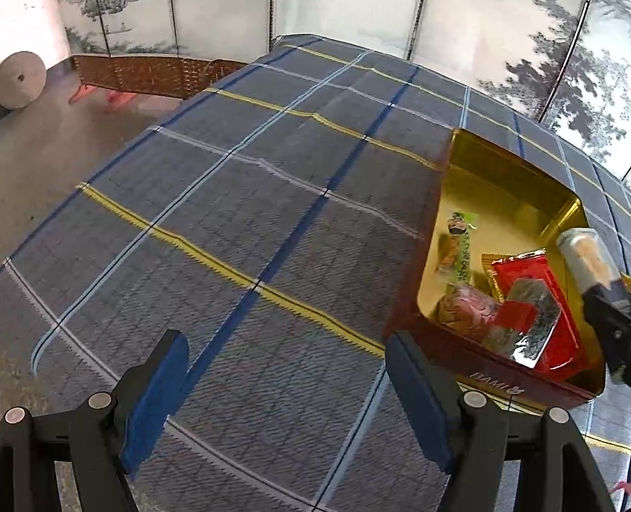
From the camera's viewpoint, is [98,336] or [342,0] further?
[342,0]

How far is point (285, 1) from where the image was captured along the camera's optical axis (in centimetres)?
84.0

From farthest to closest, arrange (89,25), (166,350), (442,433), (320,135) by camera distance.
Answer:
(89,25) → (320,135) → (166,350) → (442,433)

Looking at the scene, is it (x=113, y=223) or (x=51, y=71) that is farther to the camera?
(x=51, y=71)

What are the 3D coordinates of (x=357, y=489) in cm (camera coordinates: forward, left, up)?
(14.8, -2.7, -13.3)

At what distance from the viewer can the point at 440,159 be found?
13.28 inches

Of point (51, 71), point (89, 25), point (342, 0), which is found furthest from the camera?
point (51, 71)

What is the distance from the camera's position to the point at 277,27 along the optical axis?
0.929 m

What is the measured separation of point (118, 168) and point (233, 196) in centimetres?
13.0

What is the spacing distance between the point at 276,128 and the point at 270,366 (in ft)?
0.824

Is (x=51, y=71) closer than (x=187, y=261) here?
No

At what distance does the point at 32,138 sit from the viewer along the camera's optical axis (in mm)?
1262

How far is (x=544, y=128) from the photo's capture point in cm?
48.0

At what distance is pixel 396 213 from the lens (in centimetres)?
27.4

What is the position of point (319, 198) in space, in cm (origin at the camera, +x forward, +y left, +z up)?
(27.3, -0.3, 4.9)

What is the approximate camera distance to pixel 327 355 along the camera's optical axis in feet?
0.640

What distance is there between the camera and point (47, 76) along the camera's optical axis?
1617 mm

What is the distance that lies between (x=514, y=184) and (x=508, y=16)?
0.789 meters

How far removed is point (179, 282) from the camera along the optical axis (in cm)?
21.0

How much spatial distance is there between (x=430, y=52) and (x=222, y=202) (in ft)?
3.210

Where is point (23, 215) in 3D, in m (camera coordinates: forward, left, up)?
(0.964, 1.256, 0.173)

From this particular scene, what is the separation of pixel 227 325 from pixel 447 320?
0.148 metres

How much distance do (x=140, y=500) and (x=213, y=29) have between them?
1.403 metres
